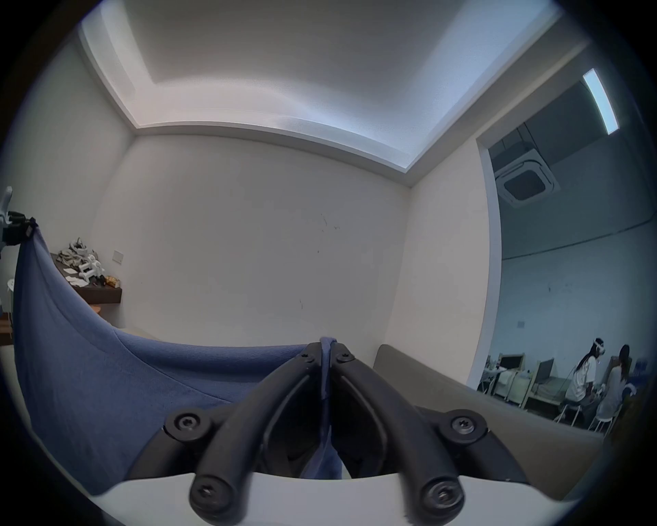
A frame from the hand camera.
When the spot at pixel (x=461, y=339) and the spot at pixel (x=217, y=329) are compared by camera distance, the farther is the spot at pixel (x=217, y=329).
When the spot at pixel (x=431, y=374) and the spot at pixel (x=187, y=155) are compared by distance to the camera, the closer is the spot at pixel (x=431, y=374).
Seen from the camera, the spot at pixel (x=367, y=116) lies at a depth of 1.3 metres.
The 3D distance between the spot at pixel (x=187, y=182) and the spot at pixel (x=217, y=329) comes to 1.2 metres.
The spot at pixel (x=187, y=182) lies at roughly 1.3 metres from the camera.
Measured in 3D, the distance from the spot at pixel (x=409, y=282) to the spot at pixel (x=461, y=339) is 0.6 metres.
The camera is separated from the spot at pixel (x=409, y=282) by 1.3 metres.
